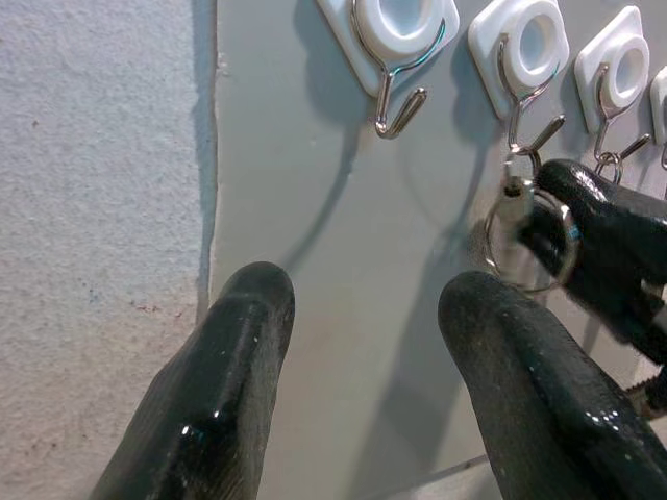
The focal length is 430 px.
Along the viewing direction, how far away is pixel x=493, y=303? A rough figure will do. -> 8 cm
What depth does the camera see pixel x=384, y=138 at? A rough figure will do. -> 14 cm
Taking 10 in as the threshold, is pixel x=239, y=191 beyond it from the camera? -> no
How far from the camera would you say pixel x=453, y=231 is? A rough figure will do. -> 18 cm
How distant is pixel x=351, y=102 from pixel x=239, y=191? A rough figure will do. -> 5 cm
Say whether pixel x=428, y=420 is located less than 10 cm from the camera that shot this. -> no
